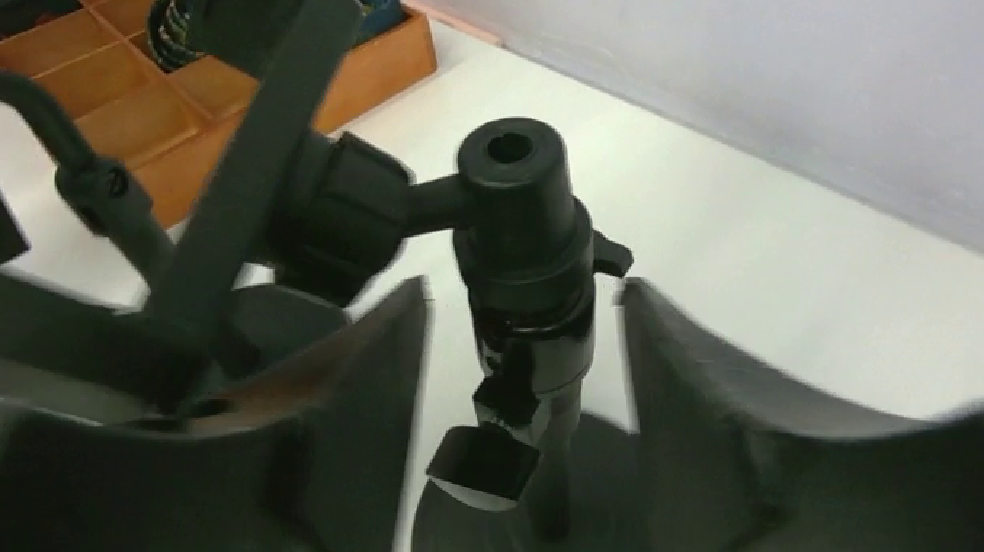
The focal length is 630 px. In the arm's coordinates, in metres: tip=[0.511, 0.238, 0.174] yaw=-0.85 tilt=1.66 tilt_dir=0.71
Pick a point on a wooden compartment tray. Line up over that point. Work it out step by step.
Wooden compartment tray: at (154, 116)
Where the gripper would land: (523, 290)
Offset right in the picture: about -0.278 m
Offset up in the picture: about 0.280 m
Picture right, in the arm's axes = (cos(yaw), sin(yaw)) = (cos(-0.85), sin(-0.85)) = (0.660, -0.751)
Picture up, in the arm's axes = (-sin(yaw), cos(yaw)) = (0.751, 0.660)
Move = offset right * picture right + offset up * picture up = -0.278 * (0.660, -0.751) + 0.280 * (0.751, 0.660) = (0.027, 0.394) m
New position = tip + move = (0.511, 0.238) + (0.027, 0.394) = (0.538, 0.632) m
Distance to move = sqrt(0.027^2 + 0.394^2) = 0.395 m
Lined up before moving (within 0.02 m)? 0.395 >= 0.02, so no
